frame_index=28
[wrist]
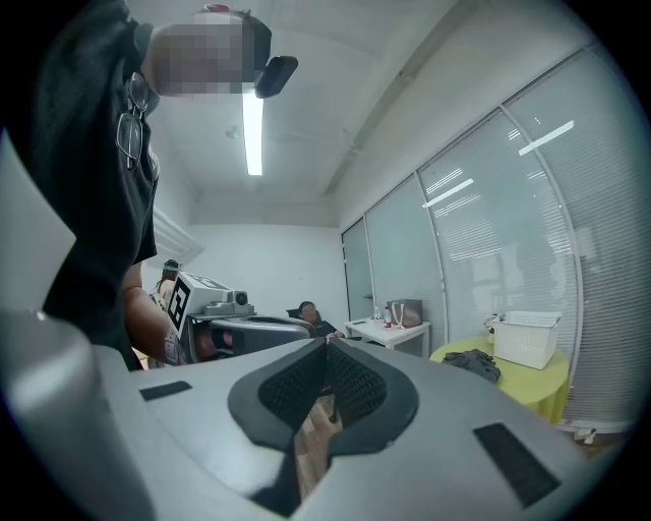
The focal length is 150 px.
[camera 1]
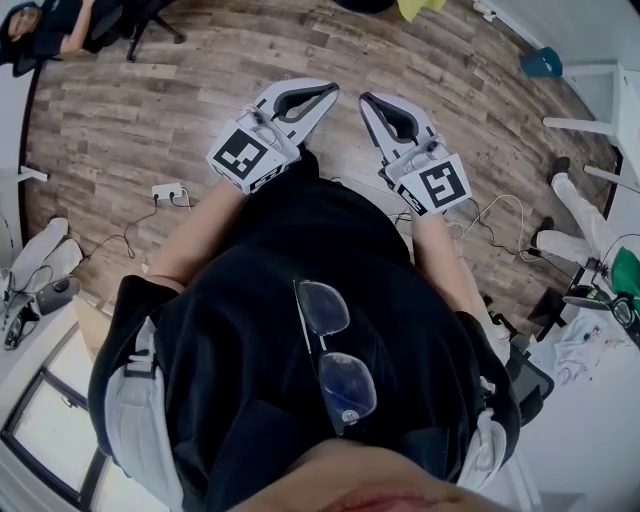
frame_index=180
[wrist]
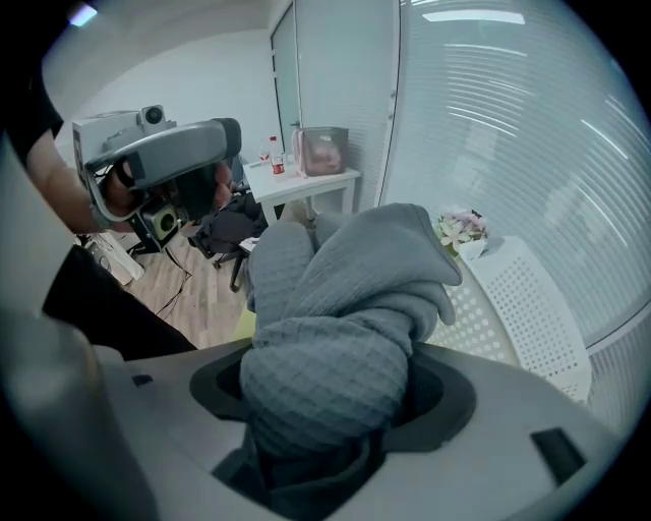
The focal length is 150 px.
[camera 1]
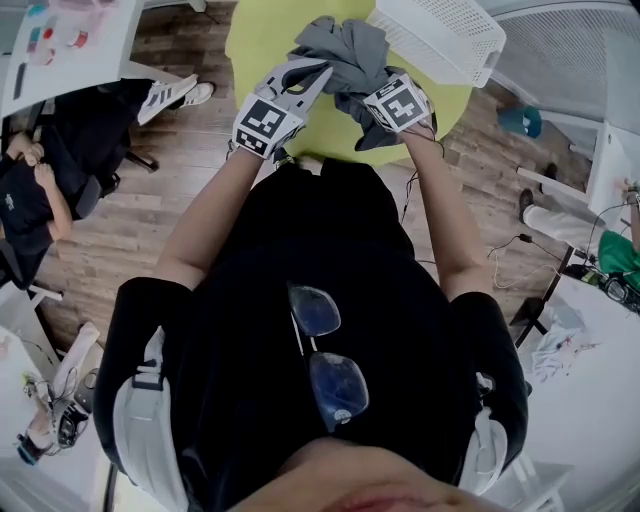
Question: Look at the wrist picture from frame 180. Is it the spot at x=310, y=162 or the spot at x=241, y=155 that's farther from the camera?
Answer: spot at x=241, y=155

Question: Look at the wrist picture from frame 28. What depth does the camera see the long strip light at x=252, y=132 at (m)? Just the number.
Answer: 1.25

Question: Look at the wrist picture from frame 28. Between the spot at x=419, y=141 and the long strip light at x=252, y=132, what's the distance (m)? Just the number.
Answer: 1.81

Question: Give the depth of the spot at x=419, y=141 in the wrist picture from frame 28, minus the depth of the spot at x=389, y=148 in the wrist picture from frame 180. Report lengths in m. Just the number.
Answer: 0.72

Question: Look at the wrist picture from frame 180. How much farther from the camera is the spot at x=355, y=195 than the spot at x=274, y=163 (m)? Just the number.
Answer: 0.29

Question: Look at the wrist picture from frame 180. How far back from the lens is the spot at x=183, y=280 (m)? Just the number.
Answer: 1.19

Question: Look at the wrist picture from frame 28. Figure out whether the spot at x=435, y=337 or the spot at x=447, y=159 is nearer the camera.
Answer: spot at x=447, y=159

